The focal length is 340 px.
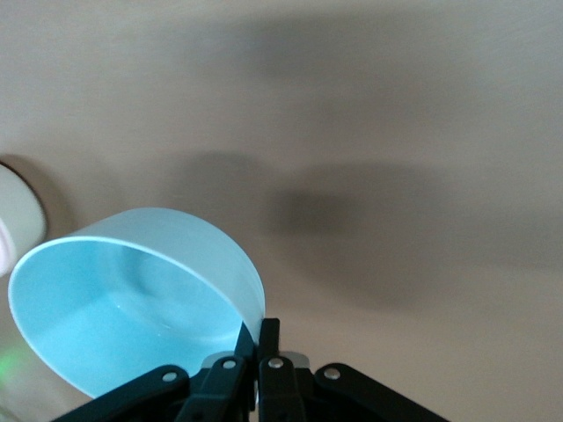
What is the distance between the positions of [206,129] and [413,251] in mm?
170

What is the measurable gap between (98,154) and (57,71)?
6.9 centimetres

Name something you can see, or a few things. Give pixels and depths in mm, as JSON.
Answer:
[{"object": "blue bowl", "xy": [132, 299], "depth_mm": 193}]

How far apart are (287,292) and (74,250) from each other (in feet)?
0.57

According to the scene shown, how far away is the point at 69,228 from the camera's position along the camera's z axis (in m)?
0.35

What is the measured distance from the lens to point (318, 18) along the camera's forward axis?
19.0cm

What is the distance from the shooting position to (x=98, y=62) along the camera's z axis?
0.25 meters

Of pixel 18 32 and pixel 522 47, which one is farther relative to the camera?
pixel 18 32

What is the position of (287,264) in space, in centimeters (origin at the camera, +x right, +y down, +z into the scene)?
(0.3, 4.2, 27.8)

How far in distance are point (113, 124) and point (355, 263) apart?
0.724 ft

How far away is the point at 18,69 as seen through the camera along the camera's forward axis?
28.0 cm

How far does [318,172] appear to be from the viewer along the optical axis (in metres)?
0.23

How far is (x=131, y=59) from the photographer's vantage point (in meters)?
0.24

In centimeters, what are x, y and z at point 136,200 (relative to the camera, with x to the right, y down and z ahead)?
(-13.1, -1.1, 30.3)

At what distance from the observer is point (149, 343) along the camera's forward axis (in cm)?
18.7

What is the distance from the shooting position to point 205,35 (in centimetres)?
21.5

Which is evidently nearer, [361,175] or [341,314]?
[361,175]

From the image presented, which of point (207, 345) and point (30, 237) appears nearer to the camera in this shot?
point (207, 345)
